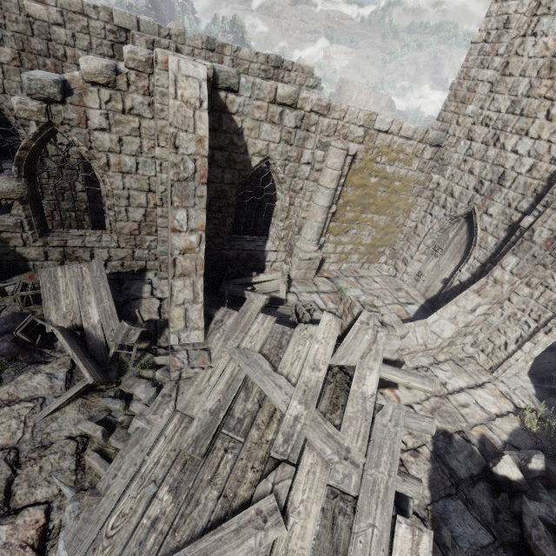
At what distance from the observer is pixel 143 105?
6754mm

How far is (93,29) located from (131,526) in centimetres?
1240

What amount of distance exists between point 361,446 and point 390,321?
11.2ft

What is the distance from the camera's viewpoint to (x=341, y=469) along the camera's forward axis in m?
4.47

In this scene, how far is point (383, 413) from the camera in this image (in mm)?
4973

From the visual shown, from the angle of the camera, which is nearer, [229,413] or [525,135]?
[229,413]

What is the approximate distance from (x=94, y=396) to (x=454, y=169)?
13207mm

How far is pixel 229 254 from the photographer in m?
10.2

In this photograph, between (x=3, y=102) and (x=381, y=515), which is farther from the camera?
(x=3, y=102)

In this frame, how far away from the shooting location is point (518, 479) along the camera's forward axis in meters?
6.08

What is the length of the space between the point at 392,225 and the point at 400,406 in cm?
875

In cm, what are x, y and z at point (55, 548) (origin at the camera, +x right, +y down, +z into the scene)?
(-324, 393, 404)

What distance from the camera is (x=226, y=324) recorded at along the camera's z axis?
6.66 m

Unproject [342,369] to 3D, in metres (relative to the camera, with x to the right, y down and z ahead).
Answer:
(1.32, 1.87, 5.67)

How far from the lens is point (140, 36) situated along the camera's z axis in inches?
337

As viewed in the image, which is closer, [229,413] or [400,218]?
[229,413]

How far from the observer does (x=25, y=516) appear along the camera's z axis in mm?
4227

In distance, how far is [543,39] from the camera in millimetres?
7941

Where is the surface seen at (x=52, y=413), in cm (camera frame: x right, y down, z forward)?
(-438, 264, 540)

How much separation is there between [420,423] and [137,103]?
30.0ft

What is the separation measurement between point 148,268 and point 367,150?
8.44 metres

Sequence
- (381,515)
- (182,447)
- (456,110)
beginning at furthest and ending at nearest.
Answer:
(456,110) > (182,447) > (381,515)

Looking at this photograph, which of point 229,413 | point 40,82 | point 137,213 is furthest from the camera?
point 137,213
